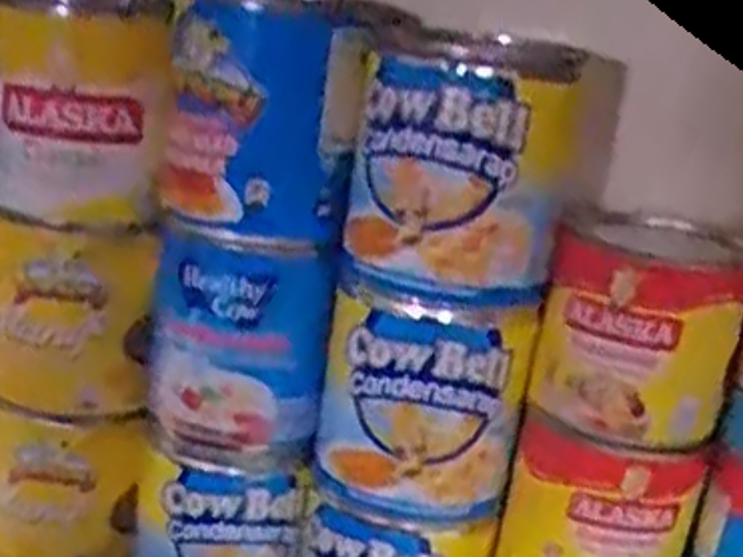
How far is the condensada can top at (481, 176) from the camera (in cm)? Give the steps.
Edges: (501, 35), (460, 292)
True size ~ 8.7 cm
Size in pixels = sqrt((501 - 460)**2 + (292 - 35)**2) = 260 px
Focal length ~ 1220 px
Depth = focal length * true size / size in pixels = 1220 * 8.7 / 260 = 40.8 cm
